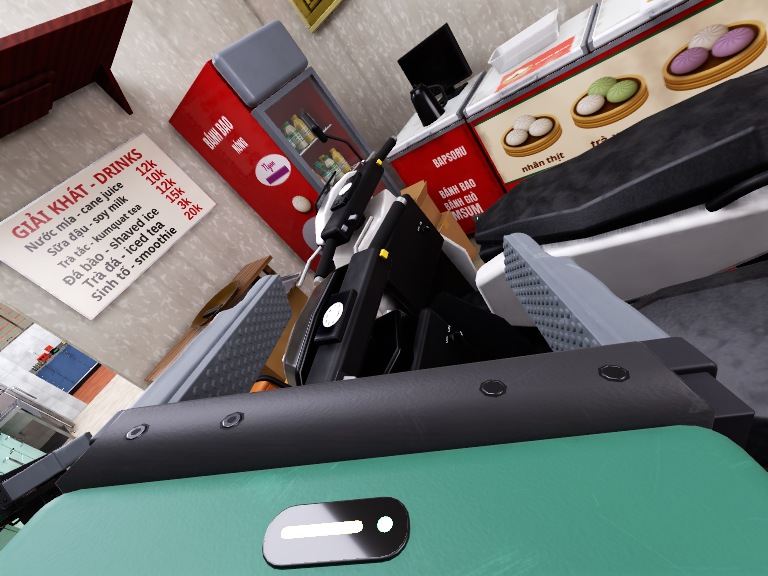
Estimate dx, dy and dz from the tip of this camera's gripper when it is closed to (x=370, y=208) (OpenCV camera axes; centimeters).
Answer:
(-5.1, -27.4, 111.0)

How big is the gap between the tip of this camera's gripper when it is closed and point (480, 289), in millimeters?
940

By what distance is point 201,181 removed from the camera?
7.253ft

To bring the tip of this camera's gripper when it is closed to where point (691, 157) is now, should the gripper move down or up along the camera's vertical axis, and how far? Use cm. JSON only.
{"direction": "up", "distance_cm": 24.3}

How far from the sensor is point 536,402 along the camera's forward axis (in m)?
0.062

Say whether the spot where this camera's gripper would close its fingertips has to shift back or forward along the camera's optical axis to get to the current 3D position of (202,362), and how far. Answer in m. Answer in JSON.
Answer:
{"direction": "back", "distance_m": 0.067}

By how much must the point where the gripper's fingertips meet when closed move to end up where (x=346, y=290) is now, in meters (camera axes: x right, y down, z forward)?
(-0.078, 0.010, 0.542)

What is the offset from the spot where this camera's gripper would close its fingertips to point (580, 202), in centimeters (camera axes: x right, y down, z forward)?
(45.3, -19.3, 67.1)

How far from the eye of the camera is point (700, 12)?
127.1cm

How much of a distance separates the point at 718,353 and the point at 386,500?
2.049 ft

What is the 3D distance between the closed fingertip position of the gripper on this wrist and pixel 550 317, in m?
0.082

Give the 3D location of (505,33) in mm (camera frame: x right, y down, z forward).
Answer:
(695, -1455, 2106)

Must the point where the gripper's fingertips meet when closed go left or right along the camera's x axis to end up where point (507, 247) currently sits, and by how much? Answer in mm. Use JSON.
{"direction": "right", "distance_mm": 53}

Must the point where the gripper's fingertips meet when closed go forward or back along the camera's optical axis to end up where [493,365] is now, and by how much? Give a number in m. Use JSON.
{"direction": "back", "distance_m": 0.113}

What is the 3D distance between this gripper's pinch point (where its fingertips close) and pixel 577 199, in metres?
0.844

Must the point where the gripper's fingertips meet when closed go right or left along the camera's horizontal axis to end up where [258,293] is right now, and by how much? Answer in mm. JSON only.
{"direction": "left", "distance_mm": 61}

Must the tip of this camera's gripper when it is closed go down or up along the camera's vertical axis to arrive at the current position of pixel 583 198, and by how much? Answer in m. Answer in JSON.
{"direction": "up", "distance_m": 0.202}

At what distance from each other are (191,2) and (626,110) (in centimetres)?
258.8

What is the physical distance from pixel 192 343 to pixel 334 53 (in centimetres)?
300.5

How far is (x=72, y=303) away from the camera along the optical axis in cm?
170.5
